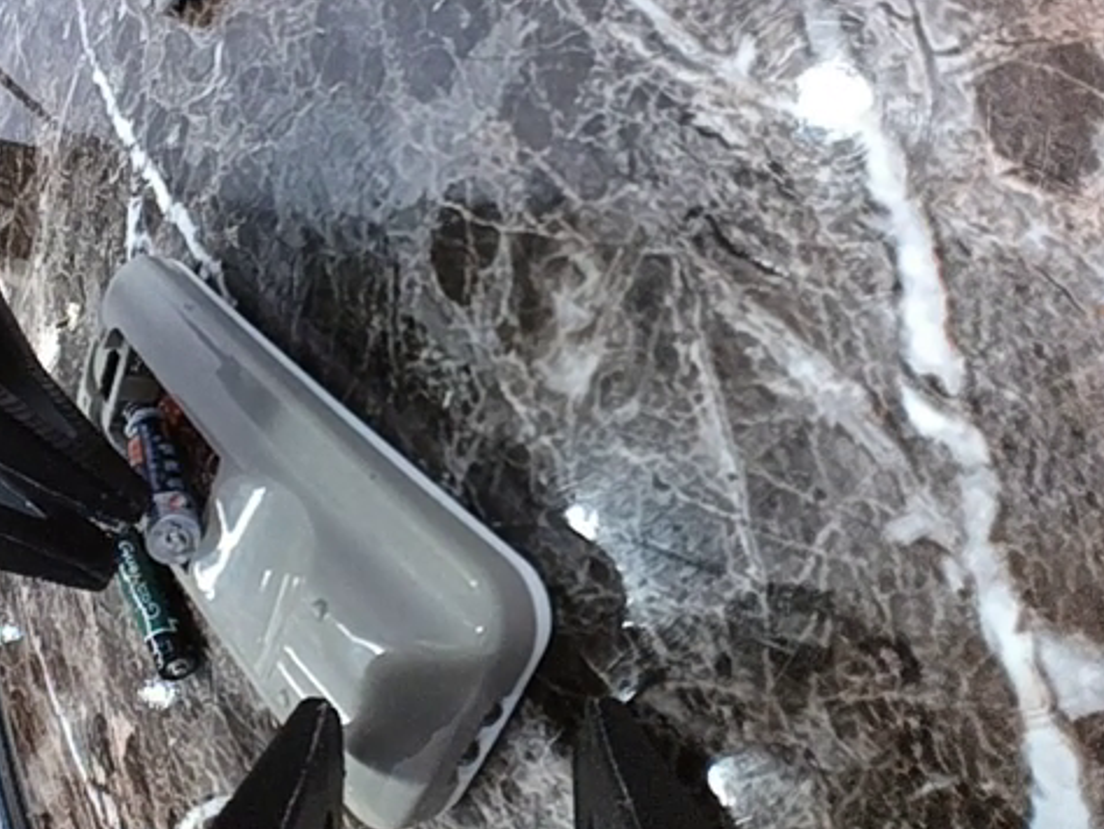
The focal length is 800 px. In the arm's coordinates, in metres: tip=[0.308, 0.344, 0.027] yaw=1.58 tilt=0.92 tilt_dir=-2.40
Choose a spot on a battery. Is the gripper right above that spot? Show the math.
Battery: at (173, 520)
Going straight down, the gripper lands at: (462, 734)
Offset right in the image: about -0.055 m
Offset up in the image: about 0.027 m
Image right, in the arm's axes = (cos(yaw), sin(yaw)) = (cos(1.58), sin(1.58)) = (-0.009, 1.000)
Image up, in the arm's axes = (-sin(yaw), cos(yaw)) = (-1.000, -0.009)
Move = offset right * image right + offset up * image up = -0.055 * (-0.009, 1.000) + 0.027 * (-1.000, -0.009) = (-0.027, -0.055) m
Goal = tip + move = (0.308, 0.344) + (-0.027, -0.055) = (0.281, 0.289) m
Length of the move = sqrt((-0.027)^2 + (-0.055)^2) = 0.061 m
Lined up (within 0.02 m)? 0.061 >= 0.02, so no
